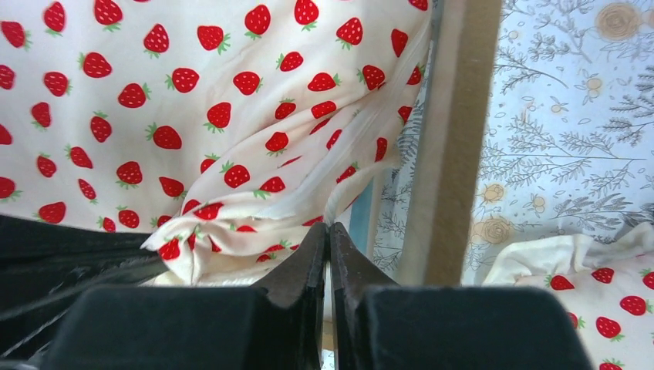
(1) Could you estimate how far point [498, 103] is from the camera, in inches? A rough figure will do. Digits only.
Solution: 14
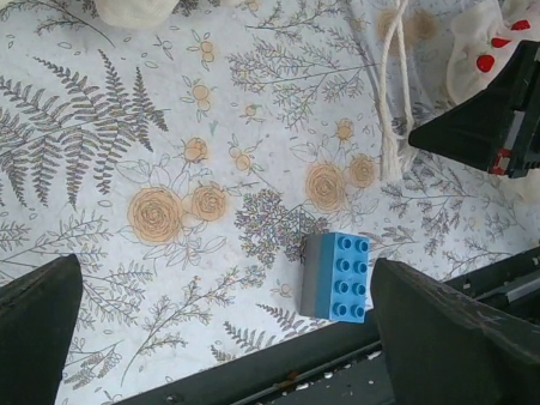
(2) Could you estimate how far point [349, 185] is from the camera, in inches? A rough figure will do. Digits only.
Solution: 17
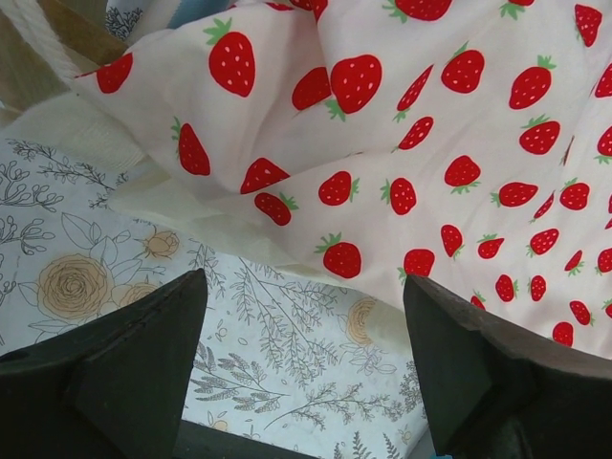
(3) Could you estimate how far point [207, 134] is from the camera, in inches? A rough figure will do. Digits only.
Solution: 5
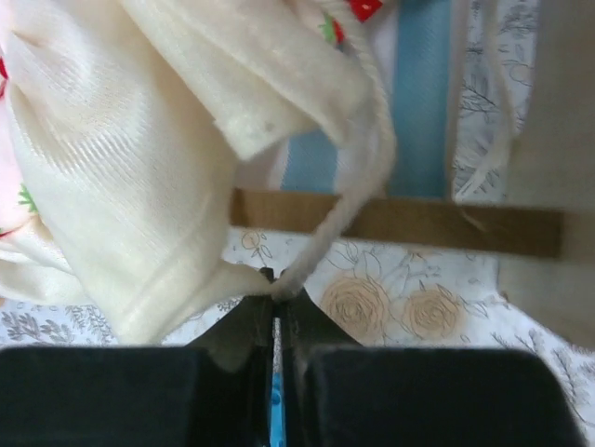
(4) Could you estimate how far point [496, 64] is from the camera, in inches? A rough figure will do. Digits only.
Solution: 9
